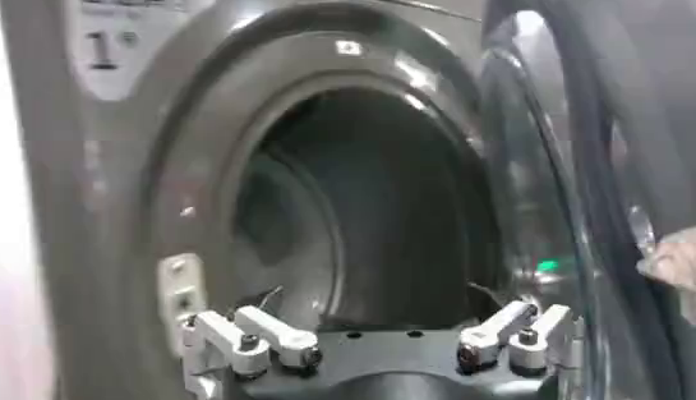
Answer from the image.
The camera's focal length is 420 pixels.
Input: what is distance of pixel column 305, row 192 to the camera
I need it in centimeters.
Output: 51.6 cm
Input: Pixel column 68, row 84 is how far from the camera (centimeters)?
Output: 34.8 cm
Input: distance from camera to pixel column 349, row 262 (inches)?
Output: 21.0 in
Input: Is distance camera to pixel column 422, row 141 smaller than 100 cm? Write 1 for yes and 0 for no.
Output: 1
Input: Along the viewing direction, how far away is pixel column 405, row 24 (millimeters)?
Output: 520 mm
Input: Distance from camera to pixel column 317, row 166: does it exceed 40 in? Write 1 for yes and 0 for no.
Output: 0
